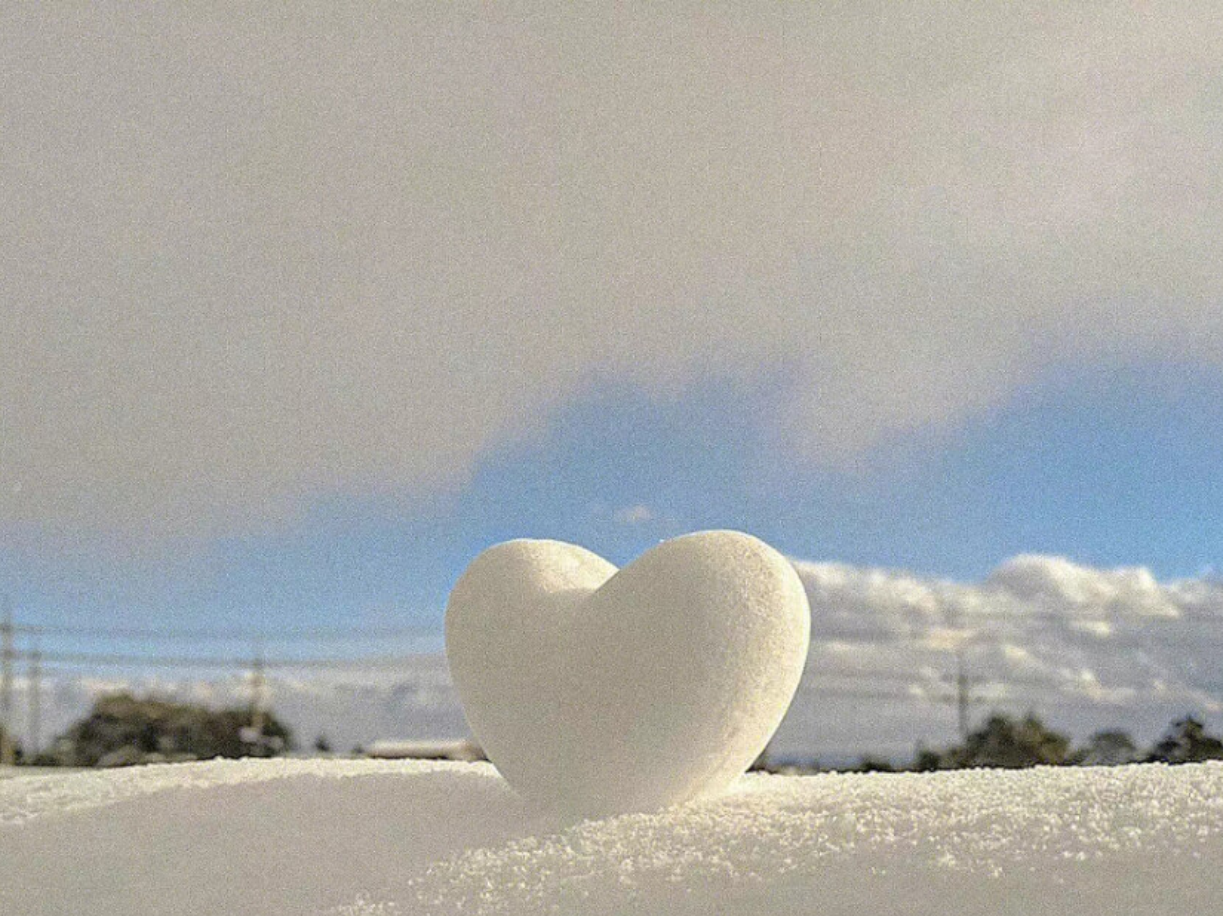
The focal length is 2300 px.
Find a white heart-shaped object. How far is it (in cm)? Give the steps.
Position in the image: (627, 667)
Edges: (455, 685), (805, 646)
Size in the image = sqrt((805 - 455)^2 + (685 - 646)^2) = 352 px
Actual size: about 6.1 cm
Distance = focal length * actual size / size in the image = 2300 * 6.1 / 352 = 39.9 cm
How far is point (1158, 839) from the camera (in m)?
0.364
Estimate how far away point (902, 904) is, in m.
0.361
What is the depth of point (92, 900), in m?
0.393
